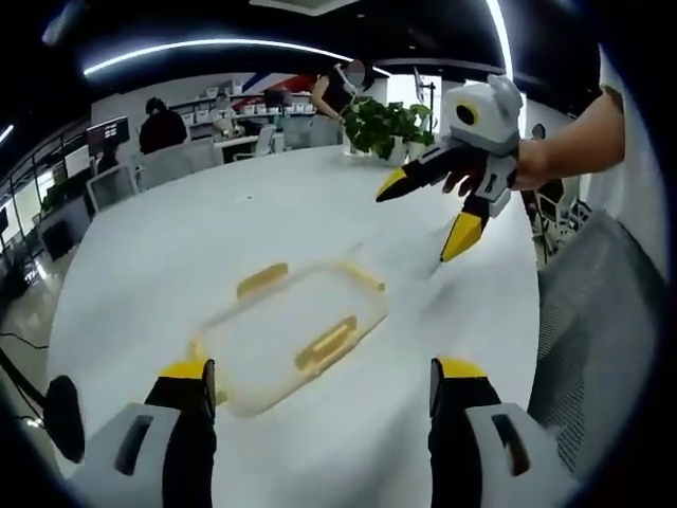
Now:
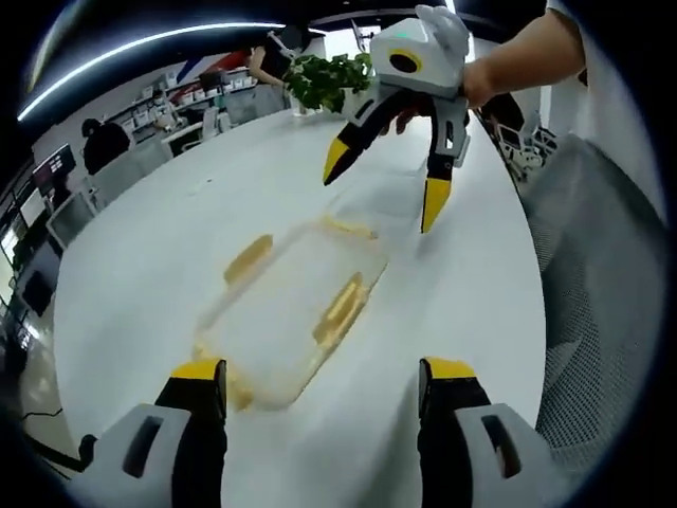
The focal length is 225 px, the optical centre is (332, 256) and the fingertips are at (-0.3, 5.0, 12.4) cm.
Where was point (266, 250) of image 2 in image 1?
[279, 276]
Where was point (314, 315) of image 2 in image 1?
[302, 343]
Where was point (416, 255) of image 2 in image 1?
[418, 313]
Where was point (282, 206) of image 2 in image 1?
[307, 240]
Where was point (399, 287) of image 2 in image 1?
[393, 337]
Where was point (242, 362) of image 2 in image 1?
[227, 366]
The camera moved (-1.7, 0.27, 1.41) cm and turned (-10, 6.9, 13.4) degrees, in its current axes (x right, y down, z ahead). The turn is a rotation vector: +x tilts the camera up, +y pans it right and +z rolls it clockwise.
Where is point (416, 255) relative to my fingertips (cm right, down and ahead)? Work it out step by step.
Same point in image 1: (418, 313)
Lens distortion: too large to triangulate
Depth by eye ≈ 21.0 cm
Right of the camera ≈ 8.2 cm
Down from the camera ≈ -0.1 cm
From the fingertips = (right, down, depth) − fingertips = (8.2, -0.1, 21.0) − (-0.3, 5.0, 12.4) = (8.5, -5.1, 8.6) cm
Between the fingers? no
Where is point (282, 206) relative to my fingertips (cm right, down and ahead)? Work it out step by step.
Same point in image 1: (307, 240)
Lens distortion: too large to triangulate
Depth by eye ≈ 29.6 cm
Right of the camera ≈ -6.7 cm
Down from the camera ≈ -6.7 cm
From the fingertips = (right, down, depth) − fingertips = (-6.7, -6.7, 29.6) − (-0.3, 5.0, 12.4) = (-6.4, -11.7, 17.2) cm
Between the fingers? no
